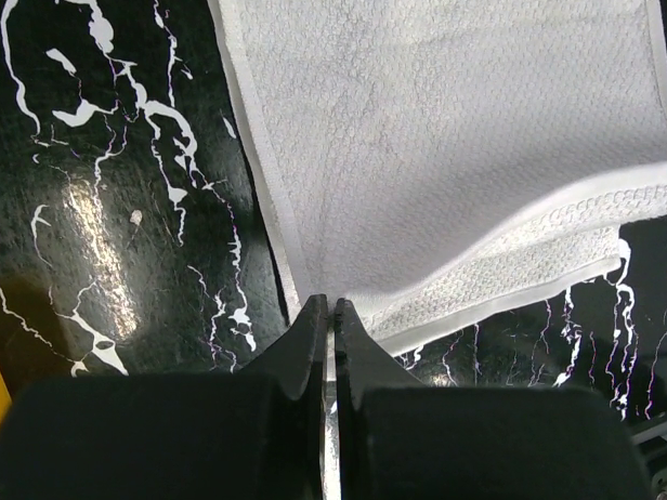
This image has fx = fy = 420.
Question: checking depth order, the surface at <666, 248> or the surface at <444, 248> nearer the camera? Tell me briefly.
Answer: It's the surface at <444, 248>.

Question: Give me the range from the camera to the surface at <661, 380>. Tell me briefly.
Answer: I'd say 0.353 m.

Question: Need depth of the surface at <498, 328> from the camera. Tell me briefly.
Answer: Somewhere near 0.280 m.

Question: What depth would a depth sensor at the camera report for the surface at <489, 83>? Tell me briefly.
Answer: The depth is 0.203 m.

